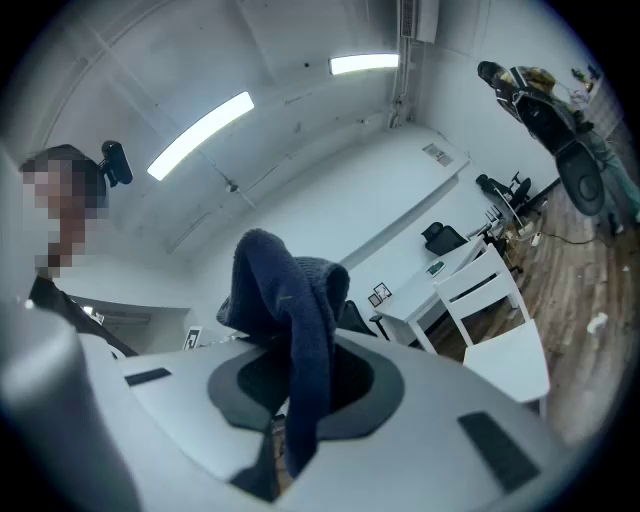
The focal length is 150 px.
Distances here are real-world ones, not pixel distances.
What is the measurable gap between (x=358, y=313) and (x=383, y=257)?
78.7cm

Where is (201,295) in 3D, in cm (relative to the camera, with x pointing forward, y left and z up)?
(205.2, 181.9, -62.9)

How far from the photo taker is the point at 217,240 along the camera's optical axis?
88.65 inches

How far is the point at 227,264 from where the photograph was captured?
2.10 meters

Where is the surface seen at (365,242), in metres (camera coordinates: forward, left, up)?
(1.851, -0.628, 0.171)

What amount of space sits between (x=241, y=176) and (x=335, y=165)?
146.1cm

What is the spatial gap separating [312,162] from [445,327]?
2.99m

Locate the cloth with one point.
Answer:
[291,301]

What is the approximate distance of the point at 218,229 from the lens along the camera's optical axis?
7.398 ft

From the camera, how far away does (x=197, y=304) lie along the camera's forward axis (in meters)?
2.03

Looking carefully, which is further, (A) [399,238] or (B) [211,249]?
(B) [211,249]

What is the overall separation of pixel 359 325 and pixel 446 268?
1.10 meters

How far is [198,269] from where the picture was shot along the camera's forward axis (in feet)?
7.17

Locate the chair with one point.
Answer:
(500, 341)

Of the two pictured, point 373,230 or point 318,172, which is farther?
point 318,172

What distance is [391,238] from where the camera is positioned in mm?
1927

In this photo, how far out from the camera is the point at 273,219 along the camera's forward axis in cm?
217.1

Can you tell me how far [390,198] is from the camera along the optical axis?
6.357 ft
